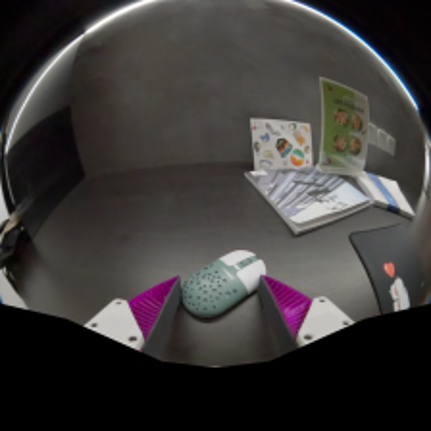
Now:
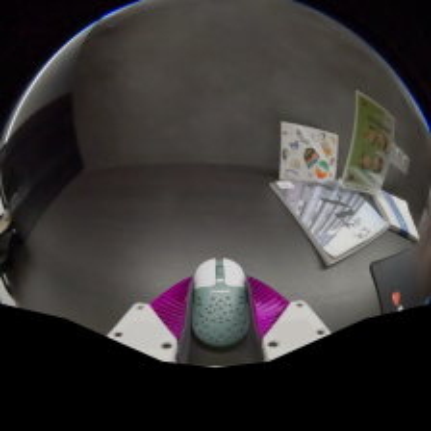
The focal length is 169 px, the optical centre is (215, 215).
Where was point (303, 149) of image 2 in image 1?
[274, 140]
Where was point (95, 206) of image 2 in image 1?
[95, 204]
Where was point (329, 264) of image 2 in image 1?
[298, 232]
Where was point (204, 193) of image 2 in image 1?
[186, 186]
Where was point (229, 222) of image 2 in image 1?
[204, 205]
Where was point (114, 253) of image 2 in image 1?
[108, 234]
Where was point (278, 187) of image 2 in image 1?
[251, 175]
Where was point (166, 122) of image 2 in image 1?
[153, 130]
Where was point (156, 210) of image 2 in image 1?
[145, 202]
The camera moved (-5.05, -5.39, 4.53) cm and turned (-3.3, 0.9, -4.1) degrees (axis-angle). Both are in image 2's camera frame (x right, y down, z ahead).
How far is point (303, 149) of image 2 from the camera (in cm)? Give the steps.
In image 1: (274, 140)
Lens distortion: too large to triangulate
Estimated depth ≈ 37.0 cm
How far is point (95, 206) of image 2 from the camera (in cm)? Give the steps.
In image 1: (95, 204)
Lens distortion: too large to triangulate
Estimated depth ≈ 31.9 cm
